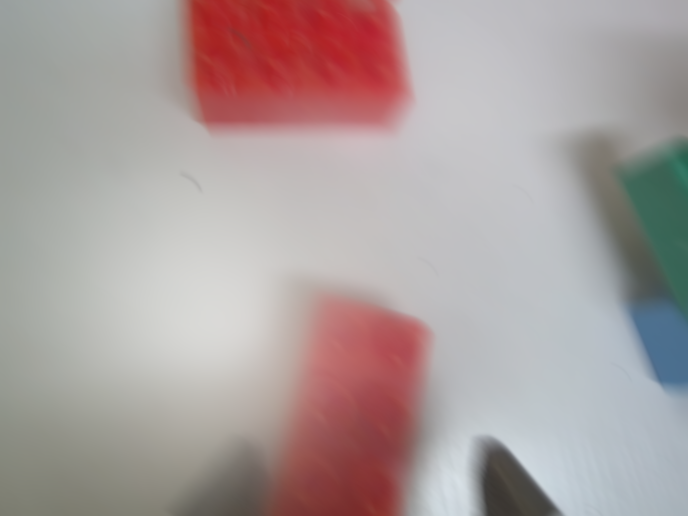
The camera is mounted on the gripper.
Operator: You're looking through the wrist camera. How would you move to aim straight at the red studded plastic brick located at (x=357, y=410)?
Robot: left by 3 millimeters / up by 17 millimeters
